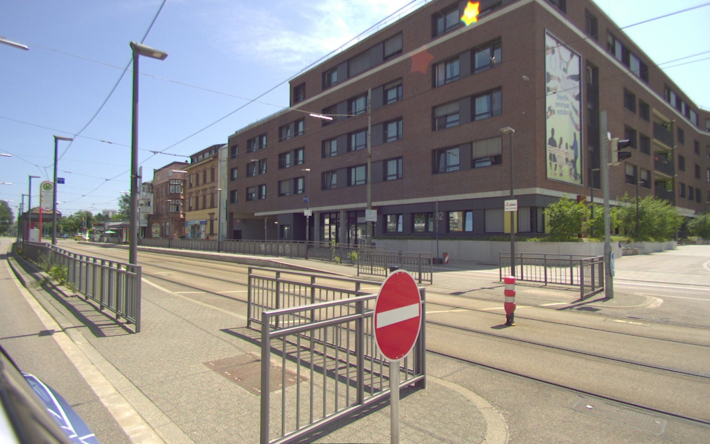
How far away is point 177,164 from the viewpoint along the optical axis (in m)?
67.0

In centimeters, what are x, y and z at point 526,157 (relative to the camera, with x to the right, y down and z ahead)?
(985, -340, 2054)

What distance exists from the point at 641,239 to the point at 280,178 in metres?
31.4

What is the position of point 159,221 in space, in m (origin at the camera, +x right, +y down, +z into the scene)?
(-37.43, 0.20, 72.68)

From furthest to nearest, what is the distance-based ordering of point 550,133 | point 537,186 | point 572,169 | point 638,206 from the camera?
point 638,206 > point 572,169 > point 550,133 > point 537,186

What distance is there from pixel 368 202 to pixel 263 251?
10.3m

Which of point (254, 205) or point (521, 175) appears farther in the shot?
point (254, 205)

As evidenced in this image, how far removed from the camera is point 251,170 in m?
45.4

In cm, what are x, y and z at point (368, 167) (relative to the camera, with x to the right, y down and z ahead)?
(159, -431, 3087)

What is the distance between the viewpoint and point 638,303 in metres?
8.30

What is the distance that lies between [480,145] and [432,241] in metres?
6.52

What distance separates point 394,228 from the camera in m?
28.3

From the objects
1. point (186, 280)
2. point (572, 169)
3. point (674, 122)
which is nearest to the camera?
point (186, 280)

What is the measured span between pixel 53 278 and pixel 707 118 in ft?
220

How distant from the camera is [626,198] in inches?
1129

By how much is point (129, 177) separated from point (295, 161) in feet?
107

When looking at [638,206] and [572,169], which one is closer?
[572,169]

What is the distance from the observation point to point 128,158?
596cm

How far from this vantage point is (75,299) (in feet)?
27.2

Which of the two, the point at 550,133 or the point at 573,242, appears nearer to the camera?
the point at 573,242

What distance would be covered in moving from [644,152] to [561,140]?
17367 millimetres

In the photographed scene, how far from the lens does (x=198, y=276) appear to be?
14425 mm

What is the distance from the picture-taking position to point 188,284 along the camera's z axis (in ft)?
39.2
